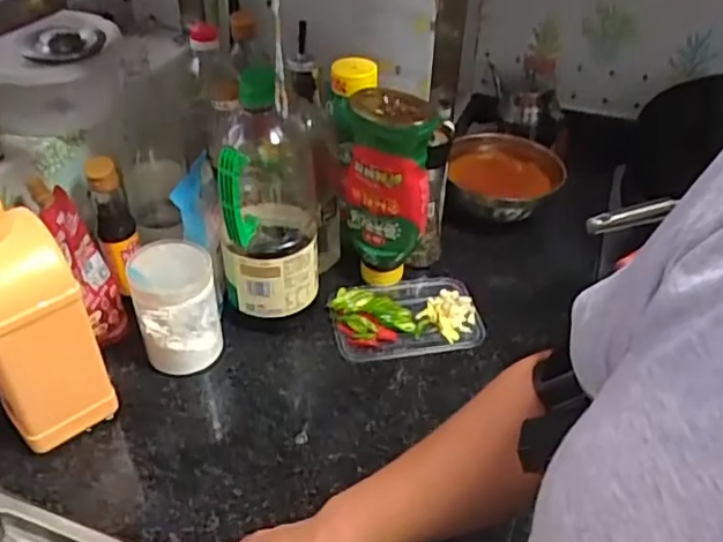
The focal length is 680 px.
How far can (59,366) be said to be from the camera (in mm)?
618

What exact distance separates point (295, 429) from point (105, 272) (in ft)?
0.907

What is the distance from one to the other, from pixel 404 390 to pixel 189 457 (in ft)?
0.749

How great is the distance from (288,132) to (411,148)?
0.128 m

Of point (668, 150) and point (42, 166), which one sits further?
point (668, 150)

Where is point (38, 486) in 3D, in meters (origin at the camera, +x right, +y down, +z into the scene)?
(-0.297, 0.198, 0.626)

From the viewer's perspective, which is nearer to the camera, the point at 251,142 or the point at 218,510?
the point at 218,510

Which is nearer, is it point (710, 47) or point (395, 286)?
point (395, 286)

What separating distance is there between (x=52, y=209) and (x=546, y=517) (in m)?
0.567

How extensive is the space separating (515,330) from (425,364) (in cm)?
11.9

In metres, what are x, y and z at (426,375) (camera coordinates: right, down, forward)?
(0.071, 0.114, 0.740)

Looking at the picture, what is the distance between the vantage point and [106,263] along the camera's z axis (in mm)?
762

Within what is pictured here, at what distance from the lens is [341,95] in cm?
77.1

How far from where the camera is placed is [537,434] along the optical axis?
434 mm

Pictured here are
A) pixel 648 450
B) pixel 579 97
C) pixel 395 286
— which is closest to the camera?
pixel 648 450

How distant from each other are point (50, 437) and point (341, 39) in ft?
1.810

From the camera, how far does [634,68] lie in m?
1.039

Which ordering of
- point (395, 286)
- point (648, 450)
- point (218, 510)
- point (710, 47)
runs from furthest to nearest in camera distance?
point (710, 47) > point (395, 286) > point (218, 510) > point (648, 450)

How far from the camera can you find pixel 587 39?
100.6cm

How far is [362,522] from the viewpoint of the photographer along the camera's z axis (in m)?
0.464

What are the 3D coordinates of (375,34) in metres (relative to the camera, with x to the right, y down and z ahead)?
(0.019, -0.309, 0.886)

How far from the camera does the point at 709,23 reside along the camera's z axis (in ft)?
3.137

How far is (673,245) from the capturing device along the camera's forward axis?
282 millimetres
